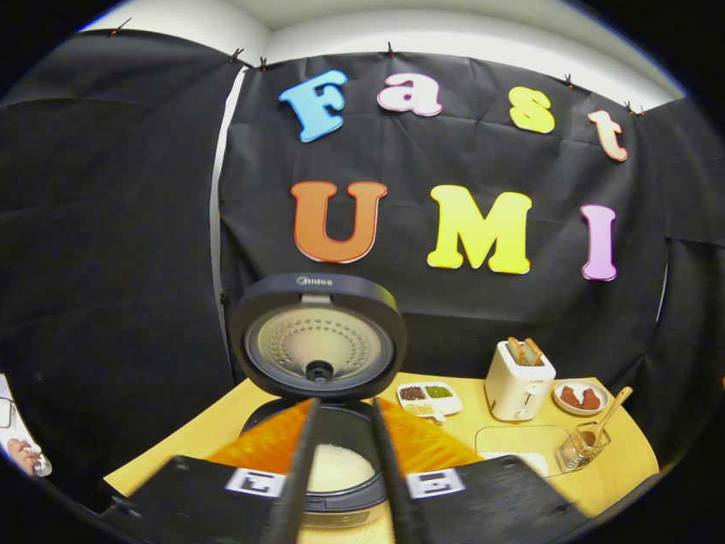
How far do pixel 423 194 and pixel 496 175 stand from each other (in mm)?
248

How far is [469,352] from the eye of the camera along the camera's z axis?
78.8cm

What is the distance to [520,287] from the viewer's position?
2.412ft

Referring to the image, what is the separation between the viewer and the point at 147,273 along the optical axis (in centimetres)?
63.9

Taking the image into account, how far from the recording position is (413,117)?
2.418 ft

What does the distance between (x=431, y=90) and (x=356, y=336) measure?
91.3cm

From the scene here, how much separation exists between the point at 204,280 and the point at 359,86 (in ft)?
3.063

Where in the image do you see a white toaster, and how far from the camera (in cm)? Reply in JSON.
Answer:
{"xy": [519, 380], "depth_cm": 45.7}

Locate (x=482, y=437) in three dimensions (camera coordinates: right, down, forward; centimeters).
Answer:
(24.4, 37.1, 41.9)

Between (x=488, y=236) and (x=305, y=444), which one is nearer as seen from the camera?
(x=305, y=444)

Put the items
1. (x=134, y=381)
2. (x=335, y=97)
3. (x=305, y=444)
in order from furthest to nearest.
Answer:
(x=335, y=97) → (x=134, y=381) → (x=305, y=444)

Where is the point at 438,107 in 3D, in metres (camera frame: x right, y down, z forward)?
(0.251, -0.609, 0.722)

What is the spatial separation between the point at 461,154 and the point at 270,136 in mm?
641

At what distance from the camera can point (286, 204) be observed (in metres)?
0.845

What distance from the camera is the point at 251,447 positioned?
0.084 meters

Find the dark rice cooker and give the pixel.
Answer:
(322, 501)

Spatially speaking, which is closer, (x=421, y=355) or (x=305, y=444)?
(x=305, y=444)

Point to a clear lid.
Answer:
[524, 443]

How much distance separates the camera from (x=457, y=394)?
2.027 feet

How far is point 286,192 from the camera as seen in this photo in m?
0.842
